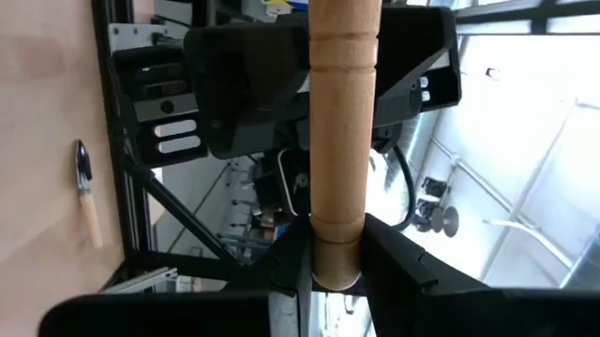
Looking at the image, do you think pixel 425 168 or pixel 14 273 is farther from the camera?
pixel 425 168

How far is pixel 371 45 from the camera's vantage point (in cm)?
7.1

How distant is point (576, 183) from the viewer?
2290mm

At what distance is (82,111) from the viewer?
0.43 metres

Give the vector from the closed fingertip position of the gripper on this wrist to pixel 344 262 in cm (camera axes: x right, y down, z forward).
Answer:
(0.3, 0.8, -1.8)

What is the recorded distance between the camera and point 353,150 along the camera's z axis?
7.9 centimetres

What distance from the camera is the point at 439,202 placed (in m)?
3.89

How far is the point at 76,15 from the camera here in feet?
1.28

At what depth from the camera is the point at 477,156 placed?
11.134 ft

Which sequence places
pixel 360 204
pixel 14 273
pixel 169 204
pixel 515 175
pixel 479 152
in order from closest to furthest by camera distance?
pixel 360 204
pixel 14 273
pixel 169 204
pixel 515 175
pixel 479 152

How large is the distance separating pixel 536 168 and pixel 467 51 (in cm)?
179.2

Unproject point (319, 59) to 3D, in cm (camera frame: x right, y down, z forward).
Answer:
(0.4, -2.7, 7.4)

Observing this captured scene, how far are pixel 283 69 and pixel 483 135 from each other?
12.434 feet

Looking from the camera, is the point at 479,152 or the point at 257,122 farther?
the point at 479,152

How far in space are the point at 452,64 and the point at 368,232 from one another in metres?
0.15

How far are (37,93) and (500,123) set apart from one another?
11.855 ft

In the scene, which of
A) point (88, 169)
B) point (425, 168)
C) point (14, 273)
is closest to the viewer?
point (14, 273)

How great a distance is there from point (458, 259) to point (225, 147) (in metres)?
4.01

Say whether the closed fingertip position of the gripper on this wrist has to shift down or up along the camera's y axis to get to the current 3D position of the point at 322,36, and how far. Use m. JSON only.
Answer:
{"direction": "up", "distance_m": 0.052}

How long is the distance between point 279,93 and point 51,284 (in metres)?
0.49

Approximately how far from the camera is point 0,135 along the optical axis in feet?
1.04

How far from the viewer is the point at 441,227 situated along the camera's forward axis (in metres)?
3.82

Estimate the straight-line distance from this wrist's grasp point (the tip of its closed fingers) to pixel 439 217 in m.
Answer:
4.14

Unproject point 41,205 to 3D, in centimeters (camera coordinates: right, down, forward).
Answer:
(-33.0, 4.3, 38.0)

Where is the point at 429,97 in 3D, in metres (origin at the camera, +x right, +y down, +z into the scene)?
(0.077, -0.045, 0.183)

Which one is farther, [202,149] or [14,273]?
[14,273]

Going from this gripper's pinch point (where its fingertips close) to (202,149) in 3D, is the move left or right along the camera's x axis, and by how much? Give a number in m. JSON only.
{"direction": "left", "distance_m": 0.064}
